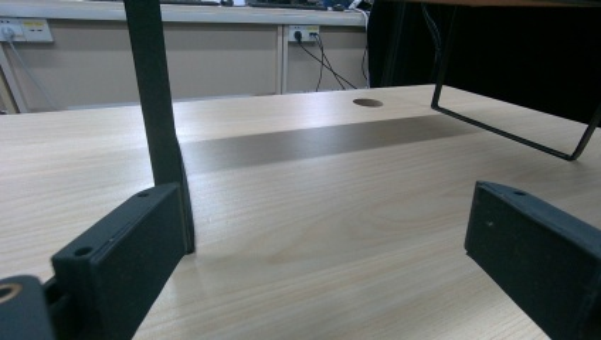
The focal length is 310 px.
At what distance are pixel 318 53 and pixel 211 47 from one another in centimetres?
52.3

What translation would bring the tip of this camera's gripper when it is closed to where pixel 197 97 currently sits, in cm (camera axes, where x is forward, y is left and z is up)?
(132.6, 48.9, 35.5)

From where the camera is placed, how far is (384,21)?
1.330 m

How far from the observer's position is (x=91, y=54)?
48.51 inches

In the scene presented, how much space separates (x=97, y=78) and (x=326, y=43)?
3.467 ft

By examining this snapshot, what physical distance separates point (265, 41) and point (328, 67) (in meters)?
0.356

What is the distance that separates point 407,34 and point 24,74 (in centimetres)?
151.9

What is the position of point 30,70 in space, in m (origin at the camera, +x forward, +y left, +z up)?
(1.189, 1.047, 0.393)

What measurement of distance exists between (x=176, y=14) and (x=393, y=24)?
2.940 feet

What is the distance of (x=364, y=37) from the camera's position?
1.625 m

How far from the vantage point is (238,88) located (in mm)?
1492

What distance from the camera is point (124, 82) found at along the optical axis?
1313mm

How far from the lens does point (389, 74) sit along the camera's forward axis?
1.342 m

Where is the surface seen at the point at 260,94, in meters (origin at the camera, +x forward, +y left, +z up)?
(1.546, 0.201, 0.386)

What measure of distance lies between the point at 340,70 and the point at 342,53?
0.086 meters

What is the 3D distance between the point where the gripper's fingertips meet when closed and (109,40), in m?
1.462

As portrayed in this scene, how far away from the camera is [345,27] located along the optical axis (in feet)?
5.131

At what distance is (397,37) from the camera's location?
1.260 meters

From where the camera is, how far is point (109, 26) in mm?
1211

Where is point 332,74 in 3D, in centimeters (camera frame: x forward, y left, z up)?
(164.4, -17.2, 51.7)
